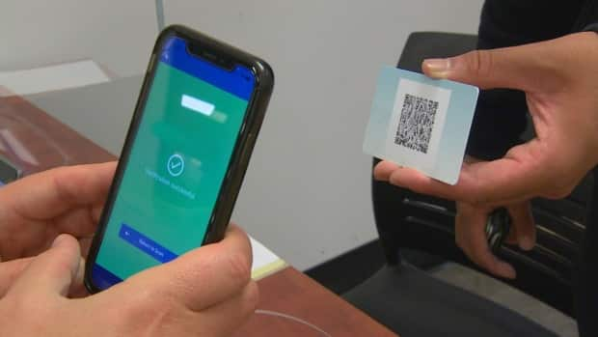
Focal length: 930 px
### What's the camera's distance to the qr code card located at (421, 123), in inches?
24.3 in.

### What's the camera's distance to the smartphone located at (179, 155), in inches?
22.3 in.

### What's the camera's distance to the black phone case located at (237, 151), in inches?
21.2 in.

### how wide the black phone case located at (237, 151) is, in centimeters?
Around 7.3 cm, I'd say.

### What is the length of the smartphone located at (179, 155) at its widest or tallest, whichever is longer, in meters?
0.167 m, roughly.

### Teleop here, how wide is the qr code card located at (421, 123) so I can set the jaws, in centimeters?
7.3 cm or so.

